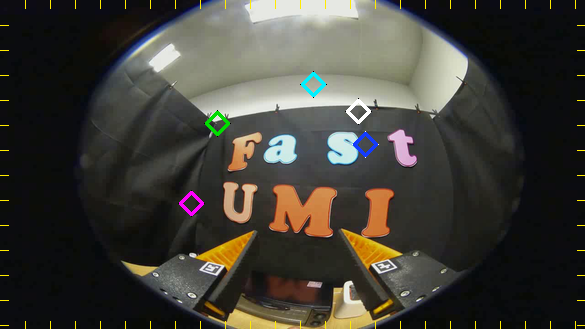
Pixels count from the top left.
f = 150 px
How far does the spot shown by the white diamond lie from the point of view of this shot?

The camera is 88.3 cm from the spot shown by the white diamond.

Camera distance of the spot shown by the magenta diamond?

That's 85.6 cm.

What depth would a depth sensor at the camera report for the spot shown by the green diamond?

Roughly 121.0 cm.

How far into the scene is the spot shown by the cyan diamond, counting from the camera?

195.3 cm.

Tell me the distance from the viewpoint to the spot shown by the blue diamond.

The camera is 77.1 cm from the spot shown by the blue diamond.

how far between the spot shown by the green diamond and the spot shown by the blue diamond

roughly 128.4 cm

